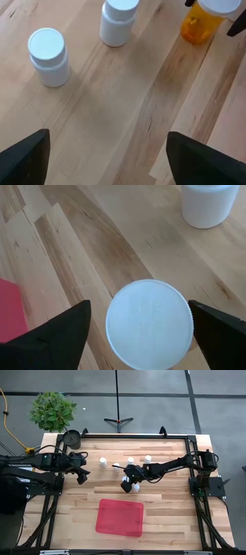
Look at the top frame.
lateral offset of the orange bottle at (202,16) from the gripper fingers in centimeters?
From here, 11.6 cm to the right.

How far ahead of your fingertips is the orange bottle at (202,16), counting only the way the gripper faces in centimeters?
About 18.2 cm.

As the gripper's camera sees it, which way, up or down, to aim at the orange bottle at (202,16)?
Shift up, then it points at the orange bottle at (202,16).

